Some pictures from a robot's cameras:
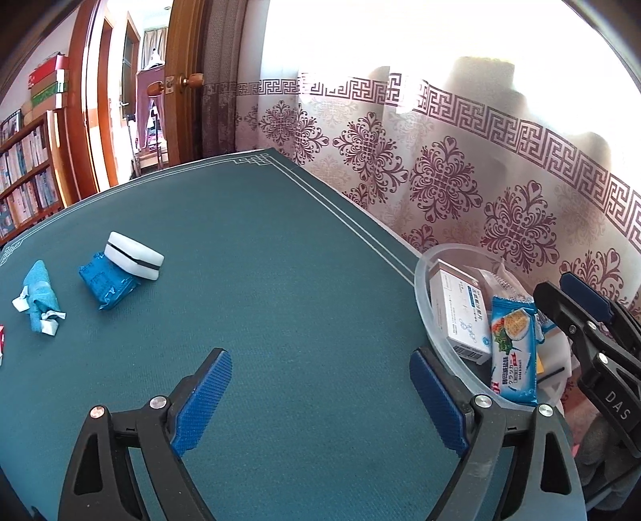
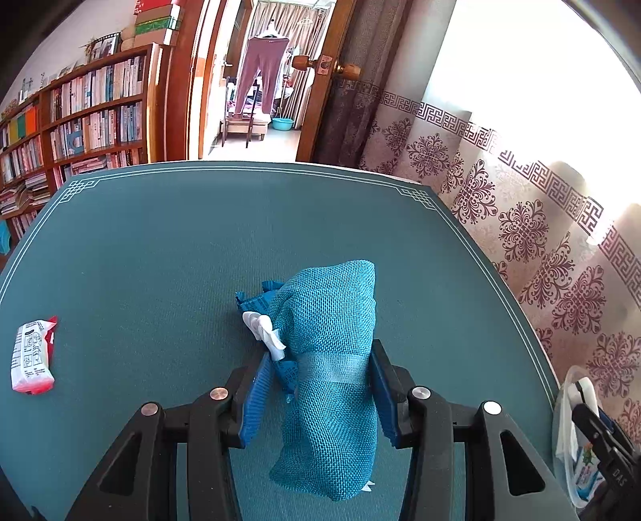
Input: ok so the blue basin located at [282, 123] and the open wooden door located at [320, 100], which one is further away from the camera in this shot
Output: The blue basin sits farther back.
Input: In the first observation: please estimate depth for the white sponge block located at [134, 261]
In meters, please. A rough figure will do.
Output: Estimated at 0.18 meters.
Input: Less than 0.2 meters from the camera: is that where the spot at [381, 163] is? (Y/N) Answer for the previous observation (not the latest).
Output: N
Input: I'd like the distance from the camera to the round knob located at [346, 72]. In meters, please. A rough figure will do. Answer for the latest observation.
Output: Depth: 0.48 meters.
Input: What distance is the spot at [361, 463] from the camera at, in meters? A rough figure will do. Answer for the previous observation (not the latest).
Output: Roughly 0.13 meters from the viewpoint.
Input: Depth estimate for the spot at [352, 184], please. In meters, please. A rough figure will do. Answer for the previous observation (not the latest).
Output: About 0.50 meters.
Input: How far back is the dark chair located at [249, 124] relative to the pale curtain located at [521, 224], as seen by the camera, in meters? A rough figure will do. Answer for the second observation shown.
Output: The dark chair located at [249, 124] sits 2.15 meters further back.
